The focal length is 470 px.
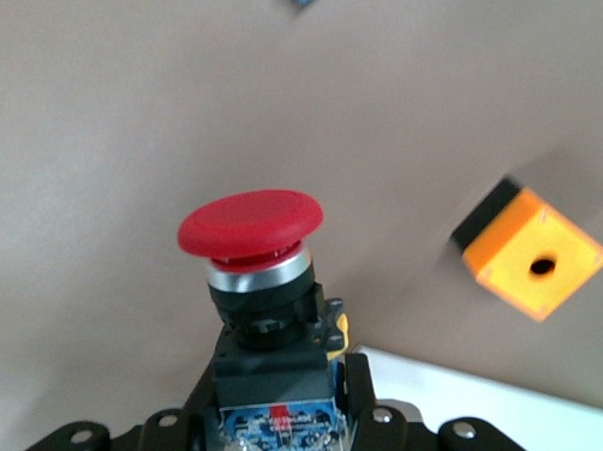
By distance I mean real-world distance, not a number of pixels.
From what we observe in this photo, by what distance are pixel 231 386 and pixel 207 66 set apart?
0.26m

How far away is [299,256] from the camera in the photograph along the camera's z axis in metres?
0.13

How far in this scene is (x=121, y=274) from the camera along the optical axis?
1.337 ft

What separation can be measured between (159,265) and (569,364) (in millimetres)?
431

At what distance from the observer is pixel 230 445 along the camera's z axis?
139 mm

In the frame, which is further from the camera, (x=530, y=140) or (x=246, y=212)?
(x=530, y=140)

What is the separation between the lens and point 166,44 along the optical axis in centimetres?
32.1

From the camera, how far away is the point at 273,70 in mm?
331

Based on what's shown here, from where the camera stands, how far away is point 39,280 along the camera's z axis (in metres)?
0.41

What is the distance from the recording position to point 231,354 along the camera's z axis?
13.3 centimetres

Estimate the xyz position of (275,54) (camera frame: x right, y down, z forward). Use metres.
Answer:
(-0.018, -0.122, 0.326)

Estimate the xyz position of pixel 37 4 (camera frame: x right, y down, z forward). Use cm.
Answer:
(-17.4, -14.6, 30.5)

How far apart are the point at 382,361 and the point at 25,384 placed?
1.128ft

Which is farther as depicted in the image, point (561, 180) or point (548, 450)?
point (548, 450)

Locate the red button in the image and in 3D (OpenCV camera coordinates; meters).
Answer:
(250,222), at (-0.013, -0.001, 0.123)

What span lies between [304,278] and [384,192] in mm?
263

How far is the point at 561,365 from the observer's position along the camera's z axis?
486mm

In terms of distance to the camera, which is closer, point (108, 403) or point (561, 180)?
point (561, 180)
